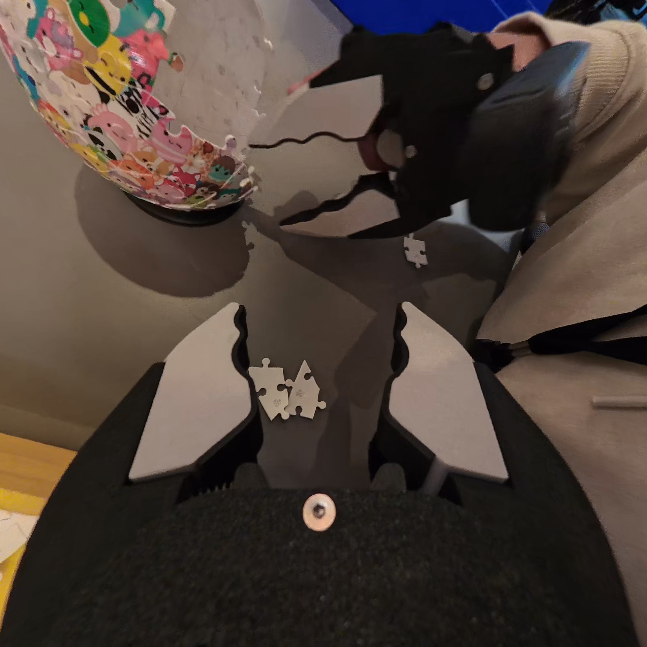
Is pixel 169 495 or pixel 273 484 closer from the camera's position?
pixel 169 495

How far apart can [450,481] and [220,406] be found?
0.192ft

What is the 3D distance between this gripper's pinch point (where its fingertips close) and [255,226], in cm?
12.1

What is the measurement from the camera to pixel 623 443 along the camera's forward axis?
0.532 ft

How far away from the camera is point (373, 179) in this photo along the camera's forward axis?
0.599 feet

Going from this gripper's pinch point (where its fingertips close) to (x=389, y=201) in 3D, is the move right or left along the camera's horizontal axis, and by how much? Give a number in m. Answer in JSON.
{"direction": "right", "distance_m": 0.045}

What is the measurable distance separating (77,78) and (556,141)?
0.163m

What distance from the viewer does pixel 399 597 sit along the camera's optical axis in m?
0.040

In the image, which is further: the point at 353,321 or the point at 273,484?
the point at 353,321

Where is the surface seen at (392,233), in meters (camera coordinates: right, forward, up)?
(0.050, 0.194, 0.065)

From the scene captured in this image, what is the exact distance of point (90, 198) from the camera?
183 millimetres

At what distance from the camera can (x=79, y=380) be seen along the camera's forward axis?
159mm

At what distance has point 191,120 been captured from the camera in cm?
18.8

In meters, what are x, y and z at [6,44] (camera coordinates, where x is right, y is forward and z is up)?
(-0.119, 0.101, 0.104)

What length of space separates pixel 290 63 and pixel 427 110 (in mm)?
229

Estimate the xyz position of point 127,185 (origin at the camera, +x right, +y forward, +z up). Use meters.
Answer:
(-0.102, 0.141, 0.072)

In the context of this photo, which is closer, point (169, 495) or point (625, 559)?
point (169, 495)

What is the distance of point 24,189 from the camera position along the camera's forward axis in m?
0.169

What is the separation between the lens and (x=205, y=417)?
0.070 meters

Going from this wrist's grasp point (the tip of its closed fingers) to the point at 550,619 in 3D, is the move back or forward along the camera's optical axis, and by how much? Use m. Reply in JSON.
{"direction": "back", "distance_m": 0.105}

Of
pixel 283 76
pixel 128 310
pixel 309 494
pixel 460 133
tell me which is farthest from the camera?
pixel 283 76

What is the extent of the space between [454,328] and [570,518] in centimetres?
25.3

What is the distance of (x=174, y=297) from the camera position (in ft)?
0.619

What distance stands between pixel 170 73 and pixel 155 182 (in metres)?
0.046

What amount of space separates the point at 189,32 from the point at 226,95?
3.3 cm

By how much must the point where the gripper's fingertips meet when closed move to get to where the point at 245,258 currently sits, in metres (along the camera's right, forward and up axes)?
(-0.061, 0.072, 0.042)

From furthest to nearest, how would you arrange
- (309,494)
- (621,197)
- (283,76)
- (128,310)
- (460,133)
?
1. (283,76)
2. (621,197)
3. (128,310)
4. (460,133)
5. (309,494)
